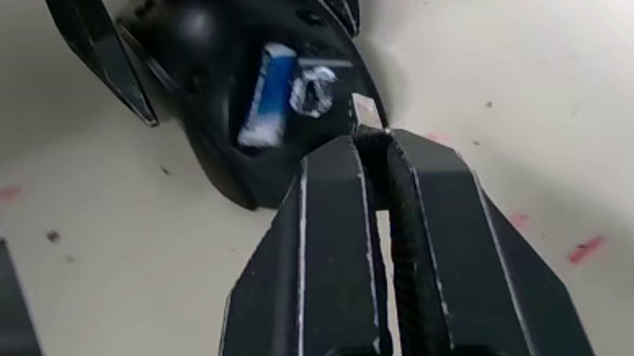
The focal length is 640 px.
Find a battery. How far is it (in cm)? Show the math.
Location: (268, 95)
Edge pixels: (257, 147), (286, 46)
Size in pixels = sqrt((286 - 257)^2 + (147 - 46)^2) = 105 px
Actual size ≈ 3.2 cm
Depth = focal length * actual size / size in pixels = 640 * 3.2 / 105 = 19.5 cm
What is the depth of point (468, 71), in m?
0.201
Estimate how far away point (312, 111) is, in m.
0.184
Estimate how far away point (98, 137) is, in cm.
20.2
